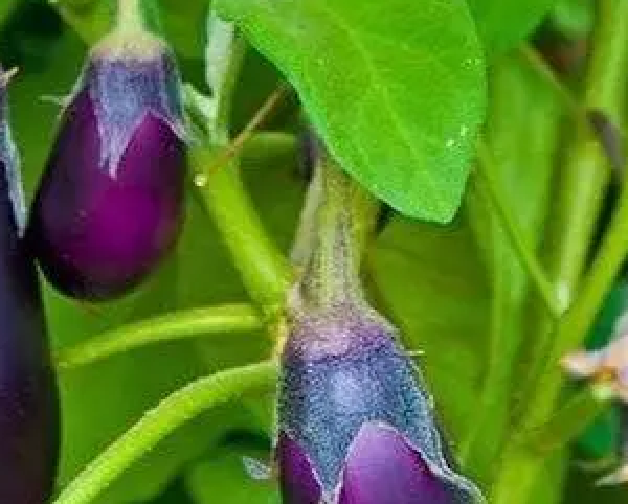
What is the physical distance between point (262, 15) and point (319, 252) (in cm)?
4

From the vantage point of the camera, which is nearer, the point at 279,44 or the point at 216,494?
the point at 279,44

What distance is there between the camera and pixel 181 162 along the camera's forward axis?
39 centimetres

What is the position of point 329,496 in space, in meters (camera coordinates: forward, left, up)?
(0.36, 0.00, -0.04)

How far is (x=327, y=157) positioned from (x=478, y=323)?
0.55 feet

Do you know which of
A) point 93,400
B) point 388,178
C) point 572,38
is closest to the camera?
point 388,178

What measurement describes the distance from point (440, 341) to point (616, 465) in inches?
2.4

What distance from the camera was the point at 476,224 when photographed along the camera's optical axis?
20.4 inches

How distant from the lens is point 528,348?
1.73ft

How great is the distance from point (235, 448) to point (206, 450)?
0.09ft

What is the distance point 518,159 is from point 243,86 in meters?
0.07

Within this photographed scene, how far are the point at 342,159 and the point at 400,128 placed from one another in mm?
13

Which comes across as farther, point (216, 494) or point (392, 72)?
point (216, 494)

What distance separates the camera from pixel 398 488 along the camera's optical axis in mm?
355

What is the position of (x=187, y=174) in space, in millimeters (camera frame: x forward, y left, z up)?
(402, 22, 14)

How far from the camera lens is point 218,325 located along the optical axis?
0.41 metres

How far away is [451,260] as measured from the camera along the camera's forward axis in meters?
0.55

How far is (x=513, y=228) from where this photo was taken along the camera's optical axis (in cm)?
46

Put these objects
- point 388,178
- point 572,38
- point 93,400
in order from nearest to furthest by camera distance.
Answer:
1. point 388,178
2. point 93,400
3. point 572,38

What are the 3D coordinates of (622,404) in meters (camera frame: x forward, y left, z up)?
(0.47, -0.06, -0.03)

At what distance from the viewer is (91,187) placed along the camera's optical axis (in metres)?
0.38

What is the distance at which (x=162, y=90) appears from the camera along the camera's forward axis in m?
0.39

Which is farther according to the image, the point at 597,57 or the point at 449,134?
the point at 597,57
